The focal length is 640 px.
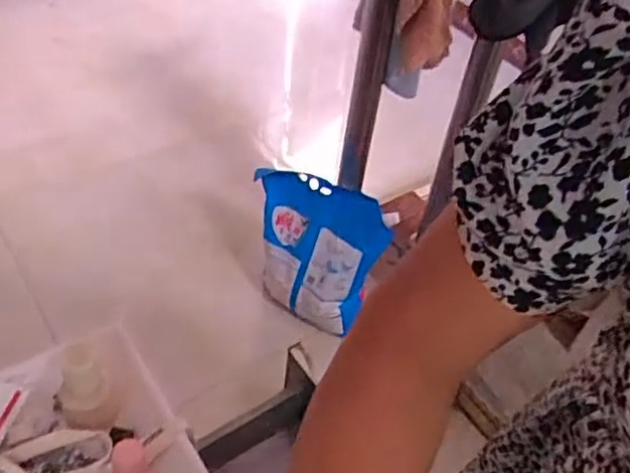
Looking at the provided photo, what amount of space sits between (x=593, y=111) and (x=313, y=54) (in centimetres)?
205.1

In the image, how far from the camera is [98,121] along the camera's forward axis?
2136mm

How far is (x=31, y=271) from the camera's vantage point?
1.545 metres

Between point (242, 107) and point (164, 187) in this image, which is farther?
point (242, 107)

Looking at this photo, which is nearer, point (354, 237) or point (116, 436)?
point (116, 436)

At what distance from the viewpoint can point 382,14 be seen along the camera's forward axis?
42.68 inches

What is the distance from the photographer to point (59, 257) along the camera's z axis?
1.589 m

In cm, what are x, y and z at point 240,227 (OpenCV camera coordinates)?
(-20.8, -2.4, 177.2)

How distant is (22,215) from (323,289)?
0.793 metres

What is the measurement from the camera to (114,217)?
1694 mm

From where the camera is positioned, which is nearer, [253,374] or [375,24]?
[375,24]

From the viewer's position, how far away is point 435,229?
362mm

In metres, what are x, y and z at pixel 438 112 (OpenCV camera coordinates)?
(0.328, -0.331, 1.701)

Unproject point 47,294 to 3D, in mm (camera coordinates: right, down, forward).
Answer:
(-638, 138, 1528)

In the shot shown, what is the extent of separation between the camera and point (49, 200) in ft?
5.367

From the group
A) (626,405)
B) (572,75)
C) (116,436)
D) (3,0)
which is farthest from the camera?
(3,0)

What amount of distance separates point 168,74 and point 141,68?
9.5 centimetres

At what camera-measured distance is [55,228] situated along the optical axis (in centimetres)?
161.4

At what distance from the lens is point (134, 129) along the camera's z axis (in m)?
2.168

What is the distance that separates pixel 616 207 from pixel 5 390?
486 mm

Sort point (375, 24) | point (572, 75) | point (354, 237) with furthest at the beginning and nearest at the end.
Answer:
point (354, 237) > point (375, 24) > point (572, 75)

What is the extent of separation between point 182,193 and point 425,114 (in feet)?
2.282

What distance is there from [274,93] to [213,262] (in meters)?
0.857
